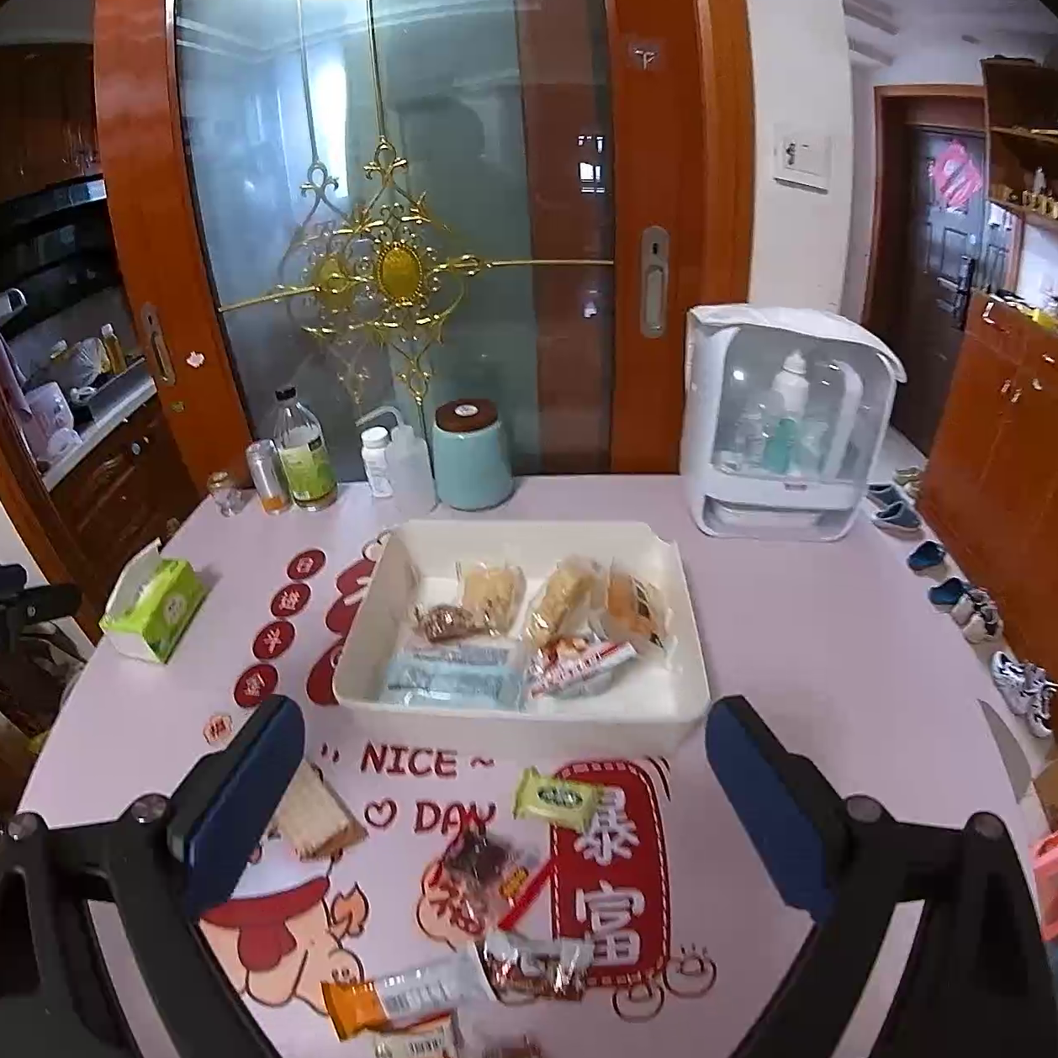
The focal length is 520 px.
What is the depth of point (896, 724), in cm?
40.8
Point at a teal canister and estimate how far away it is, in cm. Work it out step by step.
Pixel: (472, 473)
Endpoints: (433, 458), (507, 450)
Apparent size = sqrt((507 - 433)^2 + (458 - 450)^2) = 74 px
True size ≈ 10.2 cm
Distance = focal length * true size / apparent size = 520 * 10.2 / 74 = 71.7 cm
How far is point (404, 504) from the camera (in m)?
0.735
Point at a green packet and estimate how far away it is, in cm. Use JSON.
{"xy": [155, 602], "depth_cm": 52.9}
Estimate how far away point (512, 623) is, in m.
0.561
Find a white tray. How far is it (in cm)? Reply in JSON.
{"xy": [650, 700], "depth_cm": 47.4}
